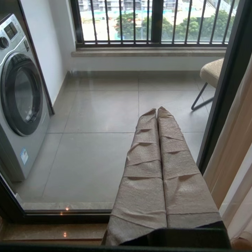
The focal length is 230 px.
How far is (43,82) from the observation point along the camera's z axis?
4.600 feet

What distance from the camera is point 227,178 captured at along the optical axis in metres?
0.501

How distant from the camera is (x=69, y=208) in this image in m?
1.098

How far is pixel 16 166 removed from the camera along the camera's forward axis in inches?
43.64

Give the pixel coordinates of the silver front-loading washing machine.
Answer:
[0, 94]

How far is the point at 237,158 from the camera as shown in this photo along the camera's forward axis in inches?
17.89
